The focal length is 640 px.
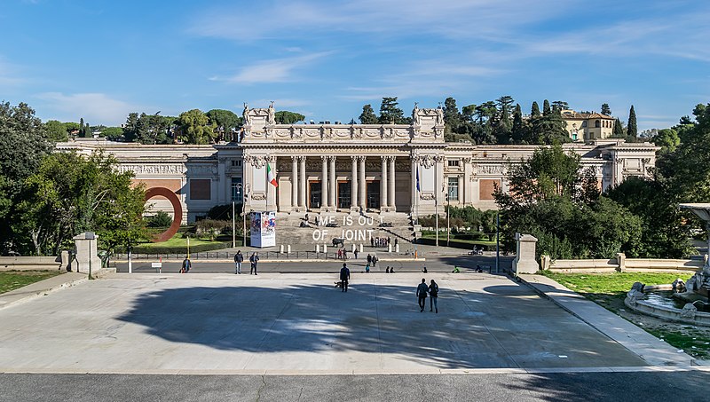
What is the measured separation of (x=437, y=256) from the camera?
2351 inches

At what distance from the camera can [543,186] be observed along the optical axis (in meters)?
55.5

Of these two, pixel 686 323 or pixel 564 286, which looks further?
pixel 564 286

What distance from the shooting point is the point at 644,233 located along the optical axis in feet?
153

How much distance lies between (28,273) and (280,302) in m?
16.2

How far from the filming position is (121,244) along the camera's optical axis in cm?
4828

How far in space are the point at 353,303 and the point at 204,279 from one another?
37.7 ft

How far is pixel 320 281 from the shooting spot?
36594 millimetres

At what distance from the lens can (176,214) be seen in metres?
46.1

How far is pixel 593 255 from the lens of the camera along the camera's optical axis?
4425cm

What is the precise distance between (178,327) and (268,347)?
4.89 m

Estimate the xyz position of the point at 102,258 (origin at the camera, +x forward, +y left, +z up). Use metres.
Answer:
(41.16, 16.27, -3.72)

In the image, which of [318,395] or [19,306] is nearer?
[318,395]

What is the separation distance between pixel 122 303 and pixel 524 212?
33.9m

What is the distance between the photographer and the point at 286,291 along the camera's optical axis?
1288 inches

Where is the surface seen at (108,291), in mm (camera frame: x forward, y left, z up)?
(32156, 12401, -4558)

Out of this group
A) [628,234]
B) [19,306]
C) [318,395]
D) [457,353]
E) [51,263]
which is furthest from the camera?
[628,234]

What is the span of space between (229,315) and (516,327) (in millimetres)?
11673

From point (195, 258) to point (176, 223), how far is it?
1023 cm

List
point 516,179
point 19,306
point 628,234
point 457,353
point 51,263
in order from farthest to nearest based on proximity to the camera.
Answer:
1. point 516,179
2. point 628,234
3. point 51,263
4. point 19,306
5. point 457,353

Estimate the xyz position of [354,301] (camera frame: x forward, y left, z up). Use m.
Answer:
(30.12, 0.02, -4.73)

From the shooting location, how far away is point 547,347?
21266mm

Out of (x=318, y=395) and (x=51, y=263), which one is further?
(x=51, y=263)
